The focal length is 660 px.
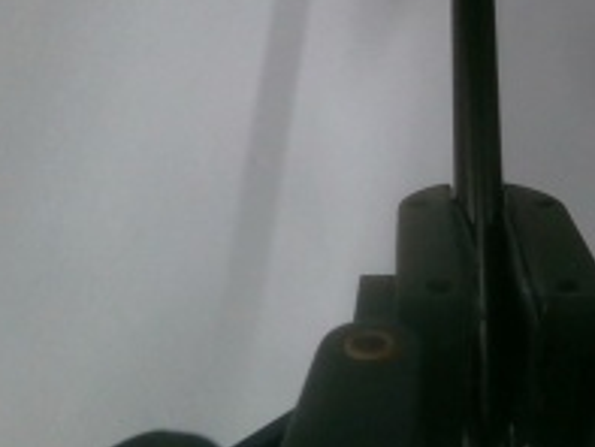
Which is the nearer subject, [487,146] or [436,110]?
[487,146]

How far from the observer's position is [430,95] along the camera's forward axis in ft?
0.538

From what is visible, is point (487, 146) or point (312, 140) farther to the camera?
point (312, 140)

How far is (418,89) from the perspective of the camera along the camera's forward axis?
164mm

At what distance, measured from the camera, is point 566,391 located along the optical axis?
0.243 feet

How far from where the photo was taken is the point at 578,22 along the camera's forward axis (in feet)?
0.547

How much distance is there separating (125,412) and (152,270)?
0.102 ft

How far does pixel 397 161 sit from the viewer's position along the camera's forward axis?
0.161 meters

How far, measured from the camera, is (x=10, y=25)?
16.9cm

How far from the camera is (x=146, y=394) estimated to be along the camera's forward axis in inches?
5.97

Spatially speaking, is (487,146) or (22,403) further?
(22,403)

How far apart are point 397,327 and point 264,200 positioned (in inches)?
3.57

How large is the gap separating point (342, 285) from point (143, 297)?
0.147 ft

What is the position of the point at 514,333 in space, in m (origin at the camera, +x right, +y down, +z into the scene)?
(0.029, 0.015, 0.083)

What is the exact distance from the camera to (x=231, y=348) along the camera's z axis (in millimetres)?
153

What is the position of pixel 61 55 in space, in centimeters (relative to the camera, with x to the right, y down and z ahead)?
(-5.6, -4.1, 16.8)

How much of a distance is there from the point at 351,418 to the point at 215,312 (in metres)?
0.097

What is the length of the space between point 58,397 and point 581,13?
16.0 centimetres

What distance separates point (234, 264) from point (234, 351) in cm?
2.0

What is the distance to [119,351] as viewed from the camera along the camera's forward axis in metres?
0.154

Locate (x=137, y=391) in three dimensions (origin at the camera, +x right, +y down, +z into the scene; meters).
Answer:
(-0.034, 0.036, 0.152)
